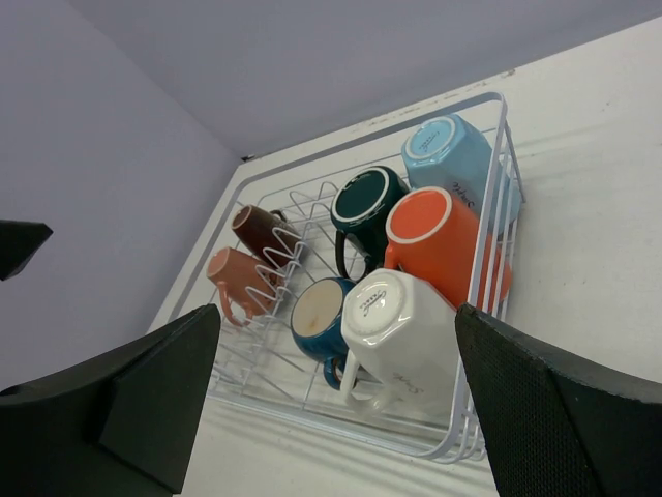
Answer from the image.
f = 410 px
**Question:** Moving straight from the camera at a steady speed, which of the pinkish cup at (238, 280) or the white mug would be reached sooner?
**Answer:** the white mug

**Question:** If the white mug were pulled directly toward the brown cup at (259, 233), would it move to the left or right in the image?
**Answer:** left

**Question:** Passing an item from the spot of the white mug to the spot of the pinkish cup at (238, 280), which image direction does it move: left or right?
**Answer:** left

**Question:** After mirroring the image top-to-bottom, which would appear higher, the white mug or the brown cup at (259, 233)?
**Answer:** the white mug

